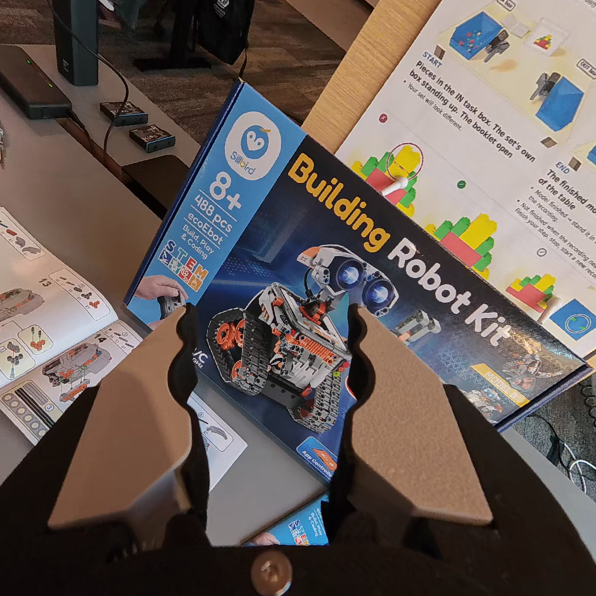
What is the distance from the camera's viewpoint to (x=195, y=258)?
302mm

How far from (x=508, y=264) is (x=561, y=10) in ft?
0.56

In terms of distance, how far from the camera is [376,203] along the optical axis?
0.26 m

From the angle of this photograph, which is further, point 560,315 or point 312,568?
point 560,315

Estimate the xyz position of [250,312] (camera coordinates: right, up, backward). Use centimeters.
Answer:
(-4.3, -1.5, -29.9)

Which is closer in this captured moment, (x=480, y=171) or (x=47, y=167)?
(x=480, y=171)

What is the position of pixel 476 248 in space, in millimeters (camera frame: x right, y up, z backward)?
(154, 40, -317)

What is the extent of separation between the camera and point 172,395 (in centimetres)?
8.4

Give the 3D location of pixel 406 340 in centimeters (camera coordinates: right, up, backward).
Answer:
(8.2, -3.6, -27.0)

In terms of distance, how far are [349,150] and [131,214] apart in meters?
0.28

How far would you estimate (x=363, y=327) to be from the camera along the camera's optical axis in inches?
4.60

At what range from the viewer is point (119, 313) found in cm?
35.1

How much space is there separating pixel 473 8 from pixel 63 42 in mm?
533

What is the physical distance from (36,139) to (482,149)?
19.97 inches

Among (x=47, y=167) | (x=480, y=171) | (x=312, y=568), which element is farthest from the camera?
(x=47, y=167)

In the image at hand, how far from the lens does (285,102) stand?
269.3cm

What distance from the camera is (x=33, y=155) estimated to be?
1.392ft

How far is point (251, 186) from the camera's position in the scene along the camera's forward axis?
0.28 meters

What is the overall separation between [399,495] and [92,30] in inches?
26.74

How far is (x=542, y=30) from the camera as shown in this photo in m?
0.27

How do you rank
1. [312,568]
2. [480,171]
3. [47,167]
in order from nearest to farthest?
[312,568], [480,171], [47,167]

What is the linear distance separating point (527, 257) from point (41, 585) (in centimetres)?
35.6
